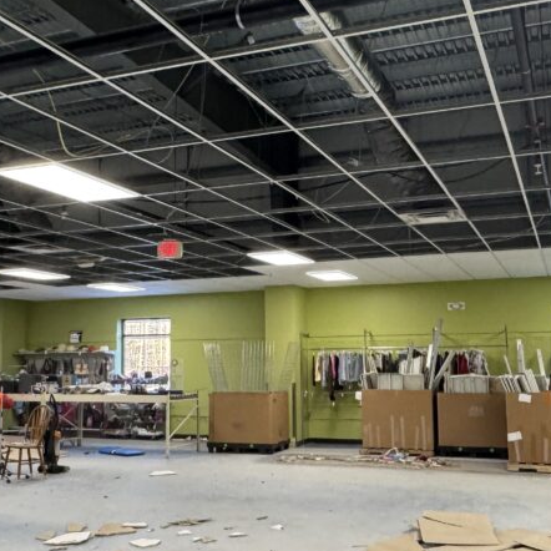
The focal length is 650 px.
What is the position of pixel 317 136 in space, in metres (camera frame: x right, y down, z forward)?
(0.33, -1.09, 5.12)

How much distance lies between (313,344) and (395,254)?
3.87 metres

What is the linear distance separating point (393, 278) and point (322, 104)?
271 inches

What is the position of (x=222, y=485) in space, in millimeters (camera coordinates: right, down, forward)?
(-641, 2591, 8120)

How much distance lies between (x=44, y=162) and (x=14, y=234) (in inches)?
118

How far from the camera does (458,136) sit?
517cm

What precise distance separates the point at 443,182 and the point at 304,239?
9.39ft

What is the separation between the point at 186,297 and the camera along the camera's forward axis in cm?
1381

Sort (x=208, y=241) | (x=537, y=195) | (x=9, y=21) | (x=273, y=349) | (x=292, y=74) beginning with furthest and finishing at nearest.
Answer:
(x=273, y=349) > (x=208, y=241) > (x=537, y=195) > (x=292, y=74) > (x=9, y=21)

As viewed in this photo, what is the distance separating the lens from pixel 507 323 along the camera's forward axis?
1111 centimetres

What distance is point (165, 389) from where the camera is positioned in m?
12.0

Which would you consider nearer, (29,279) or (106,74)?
(106,74)

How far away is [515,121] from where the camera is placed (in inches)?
192

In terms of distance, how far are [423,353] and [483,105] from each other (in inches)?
306

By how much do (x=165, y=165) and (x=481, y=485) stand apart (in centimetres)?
535

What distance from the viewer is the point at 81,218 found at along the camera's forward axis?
7.38 meters

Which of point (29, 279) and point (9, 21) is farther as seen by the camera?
point (29, 279)

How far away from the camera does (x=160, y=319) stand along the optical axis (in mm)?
14094

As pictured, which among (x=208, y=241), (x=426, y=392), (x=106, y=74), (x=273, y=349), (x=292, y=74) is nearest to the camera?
(x=106, y=74)

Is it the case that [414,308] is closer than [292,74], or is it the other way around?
[292,74]

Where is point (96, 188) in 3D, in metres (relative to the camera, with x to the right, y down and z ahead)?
(-1.54, -0.75, 5.84)

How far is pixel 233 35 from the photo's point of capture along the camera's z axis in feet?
13.0

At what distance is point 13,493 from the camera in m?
7.97
